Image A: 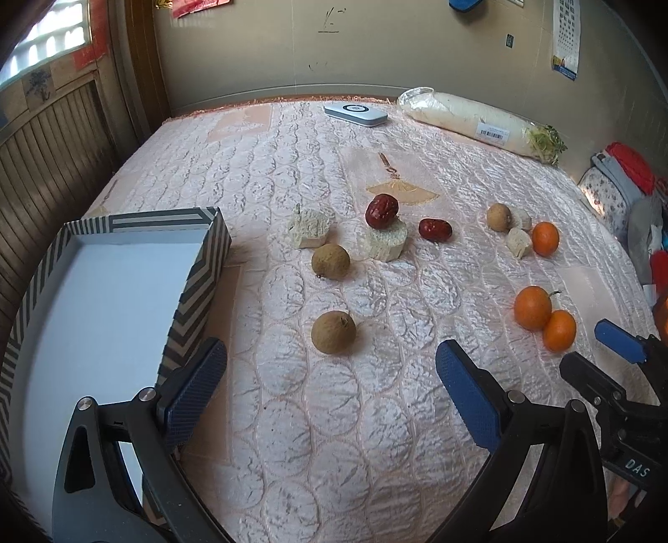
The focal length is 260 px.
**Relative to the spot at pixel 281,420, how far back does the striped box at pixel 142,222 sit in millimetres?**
The striped box at pixel 142,222 is 52 millimetres farther back.

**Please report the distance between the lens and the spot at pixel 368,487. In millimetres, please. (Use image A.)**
Somewhere near 98 millimetres.

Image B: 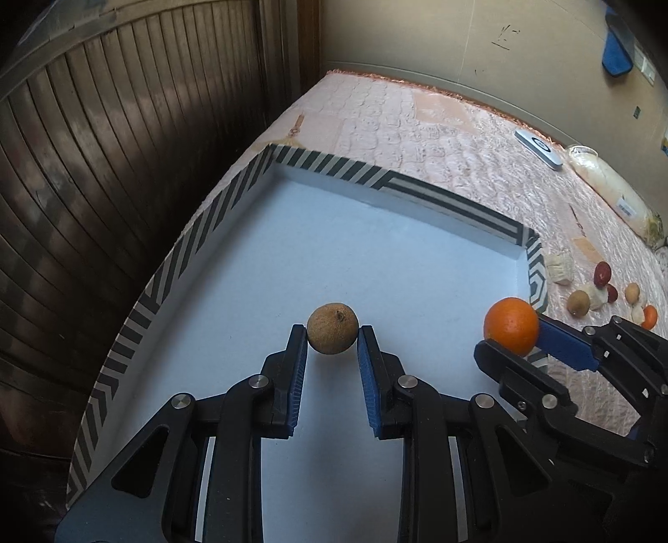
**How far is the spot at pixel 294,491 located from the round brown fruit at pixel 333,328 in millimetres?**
Close to 92 millimetres.

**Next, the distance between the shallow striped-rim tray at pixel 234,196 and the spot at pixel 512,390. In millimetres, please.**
195 millimetres

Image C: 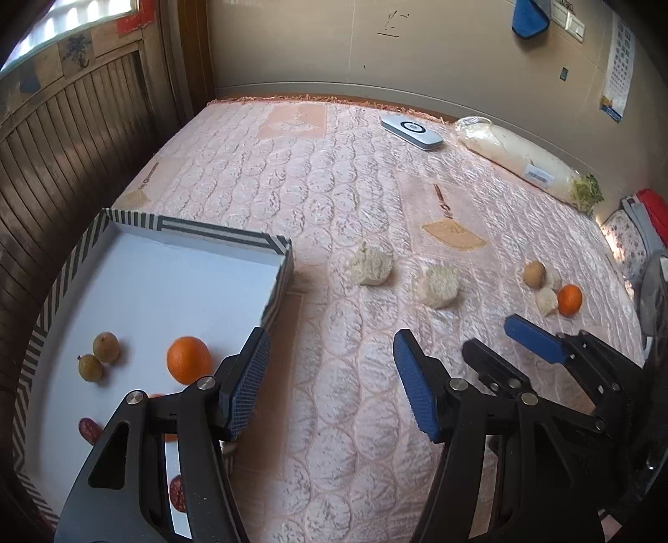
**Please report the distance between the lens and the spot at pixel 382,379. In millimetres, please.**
161 millimetres, roughly.

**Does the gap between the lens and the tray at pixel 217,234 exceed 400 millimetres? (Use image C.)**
no

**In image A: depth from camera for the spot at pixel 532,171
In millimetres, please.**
Roughly 303 millimetres.

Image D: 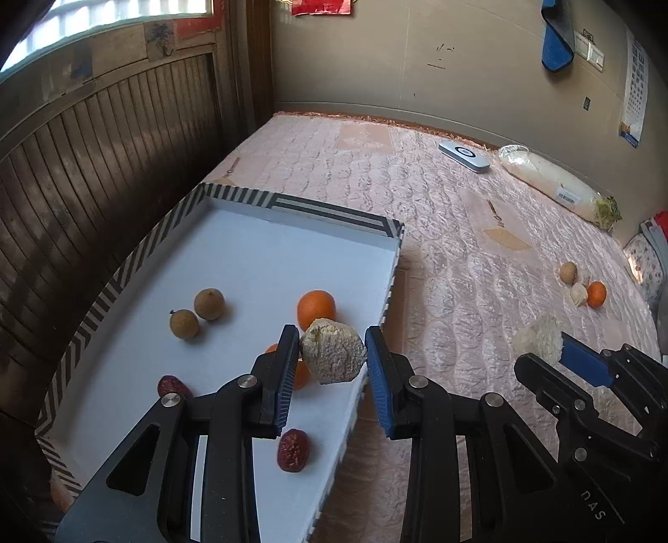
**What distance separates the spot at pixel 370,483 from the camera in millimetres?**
Roughly 120 millimetres from the viewpoint.

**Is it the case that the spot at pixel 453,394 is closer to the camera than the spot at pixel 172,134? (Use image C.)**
yes

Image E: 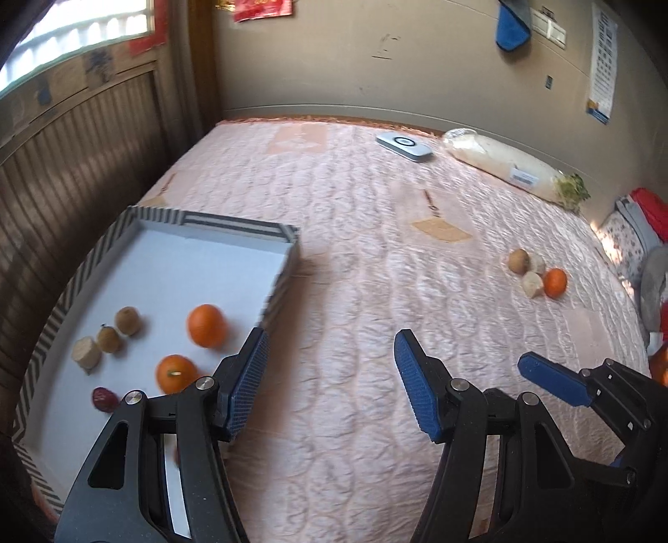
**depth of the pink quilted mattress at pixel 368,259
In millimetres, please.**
About 242 millimetres.

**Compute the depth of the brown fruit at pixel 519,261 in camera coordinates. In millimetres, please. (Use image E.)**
Looks like 229 millimetres.

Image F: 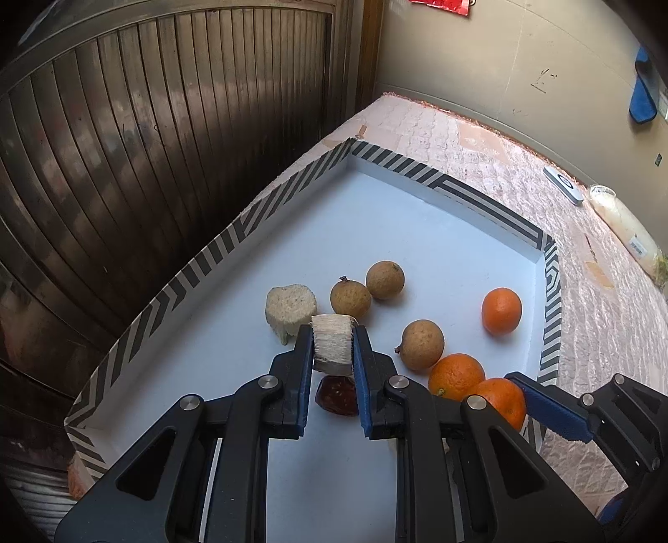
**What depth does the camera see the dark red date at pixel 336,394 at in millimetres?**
I'd estimate 114 millimetres.

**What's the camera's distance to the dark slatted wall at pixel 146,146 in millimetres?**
Looks like 181 millimetres.

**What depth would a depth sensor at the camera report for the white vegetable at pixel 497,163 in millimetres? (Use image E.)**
Roughly 352 millimetres.

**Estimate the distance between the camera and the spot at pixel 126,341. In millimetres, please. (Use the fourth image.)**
About 165 millimetres from the camera.

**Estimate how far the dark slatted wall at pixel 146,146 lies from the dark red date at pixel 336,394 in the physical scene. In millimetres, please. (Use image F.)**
~268 millimetres

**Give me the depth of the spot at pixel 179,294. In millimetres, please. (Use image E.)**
The spot at pixel 179,294 sits about 203 millimetres away.

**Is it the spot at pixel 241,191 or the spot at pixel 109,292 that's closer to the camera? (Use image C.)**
the spot at pixel 109,292

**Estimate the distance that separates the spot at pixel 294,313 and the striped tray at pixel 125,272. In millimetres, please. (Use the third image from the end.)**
I'd say 162 millimetres.

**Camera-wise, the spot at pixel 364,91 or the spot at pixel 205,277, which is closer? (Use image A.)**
The spot at pixel 205,277 is nearer the lens.

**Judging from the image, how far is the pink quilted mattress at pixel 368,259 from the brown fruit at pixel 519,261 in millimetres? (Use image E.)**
Estimated: 174 millimetres.

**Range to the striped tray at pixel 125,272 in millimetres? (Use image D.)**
Somewhere near 178 millimetres.

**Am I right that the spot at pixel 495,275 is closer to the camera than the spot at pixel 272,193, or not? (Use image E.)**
yes

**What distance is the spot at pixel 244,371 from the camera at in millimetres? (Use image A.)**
Its depth is about 135 millimetres.

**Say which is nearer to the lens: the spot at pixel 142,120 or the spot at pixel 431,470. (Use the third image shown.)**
I'd say the spot at pixel 431,470.

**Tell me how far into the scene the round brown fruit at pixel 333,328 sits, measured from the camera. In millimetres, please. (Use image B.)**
111 millimetres or so.

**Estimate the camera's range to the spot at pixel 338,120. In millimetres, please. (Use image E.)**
The spot at pixel 338,120 sits about 493 millimetres away.

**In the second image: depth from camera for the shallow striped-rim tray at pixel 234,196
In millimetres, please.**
I'd say 166 millimetres.

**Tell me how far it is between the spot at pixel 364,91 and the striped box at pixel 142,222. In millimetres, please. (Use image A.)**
My estimate is 669 millimetres.

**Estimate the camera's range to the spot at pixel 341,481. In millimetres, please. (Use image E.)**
The camera is 124 millimetres from the spot at pixel 341,481.

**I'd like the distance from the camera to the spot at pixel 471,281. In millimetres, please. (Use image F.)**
It's roughly 177 millimetres from the lens.

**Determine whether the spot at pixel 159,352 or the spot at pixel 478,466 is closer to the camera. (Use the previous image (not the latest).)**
Should be the spot at pixel 478,466.

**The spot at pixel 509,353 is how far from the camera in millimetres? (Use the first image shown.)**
It's about 141 millimetres away.

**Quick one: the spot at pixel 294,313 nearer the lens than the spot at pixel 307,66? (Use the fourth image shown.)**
yes

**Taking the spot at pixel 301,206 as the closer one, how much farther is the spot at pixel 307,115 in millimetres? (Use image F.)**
The gap is 252 millimetres.

